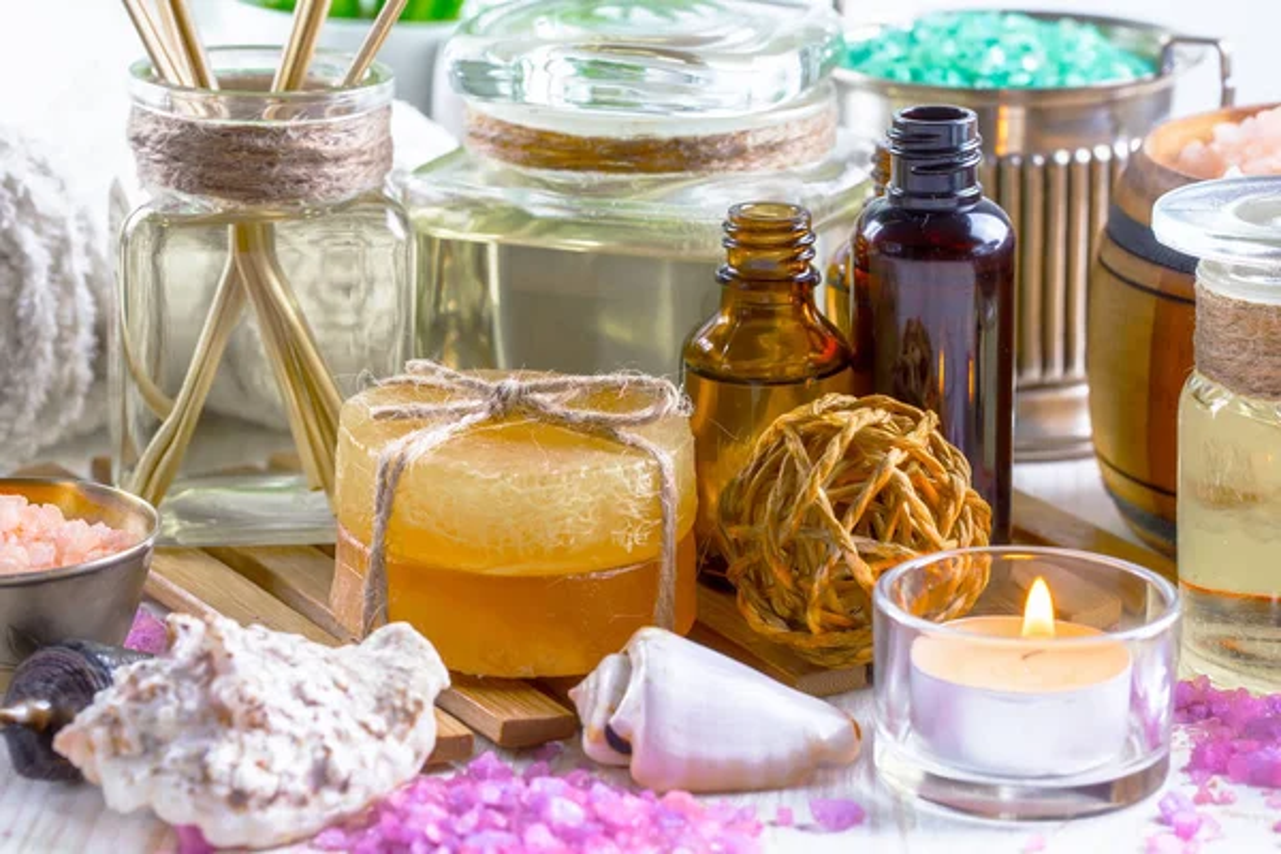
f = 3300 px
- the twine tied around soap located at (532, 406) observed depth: 72 centimeters
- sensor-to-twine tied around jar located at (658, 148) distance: 78 centimeters
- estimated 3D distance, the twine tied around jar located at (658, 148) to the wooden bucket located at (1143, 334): 12 centimeters
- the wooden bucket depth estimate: 76 centimeters
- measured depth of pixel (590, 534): 70 centimeters
